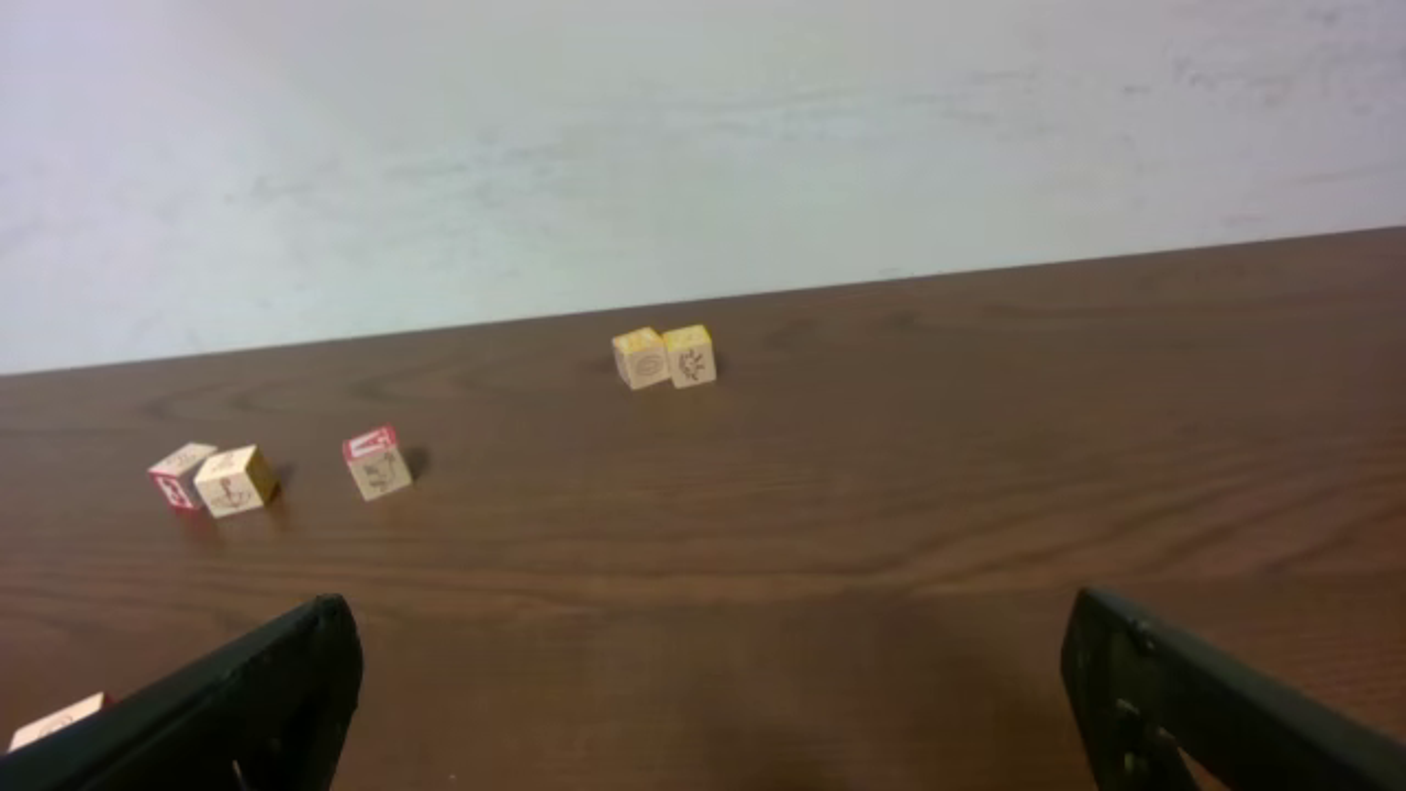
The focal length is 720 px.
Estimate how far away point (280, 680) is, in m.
0.079
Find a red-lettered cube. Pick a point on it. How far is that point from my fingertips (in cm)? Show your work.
Where the fingertips would meet: at (695, 654), depth ≈ 9.5 cm
Red-lettered cube: at (172, 471), depth ≈ 43.3 cm
Ahead = object depth − fingertip depth = 43.3 − 9.5 = 33.8 cm
Right of the fingertips ≈ -32.2 cm
Down from the fingertips ≈ 1.4 cm
Distance = √(ahead² + right² + down²) = √(33.8² + (-32.2)² + 1.4²) = 46.7 cm
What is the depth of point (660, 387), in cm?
49.4
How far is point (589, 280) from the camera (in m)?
0.609
